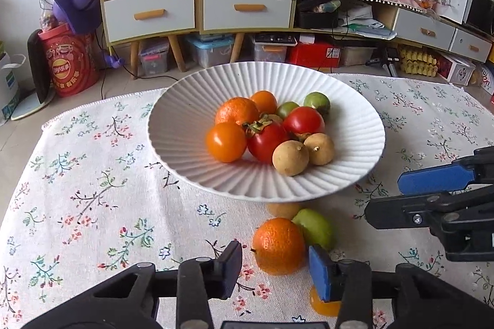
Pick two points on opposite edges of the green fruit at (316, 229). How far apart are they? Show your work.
Physical span ≈ 3.3 cm
Edge pixels: (303, 208), (329, 250)
Span in the image = √((329 − 303)² + (250 − 208)²) = 49 px
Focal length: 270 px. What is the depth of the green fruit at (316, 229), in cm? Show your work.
Depth = focal length × physical span ÷ span in the image = 270 × 3.3 ÷ 49 = 18.2 cm
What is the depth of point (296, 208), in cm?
18.7
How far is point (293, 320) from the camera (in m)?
0.15
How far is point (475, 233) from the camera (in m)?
0.08
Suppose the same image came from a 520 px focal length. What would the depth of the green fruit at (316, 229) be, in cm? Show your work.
Depth = focal length × physical span ÷ span in the image = 520 × 3.3 ÷ 49 = 35.0 cm
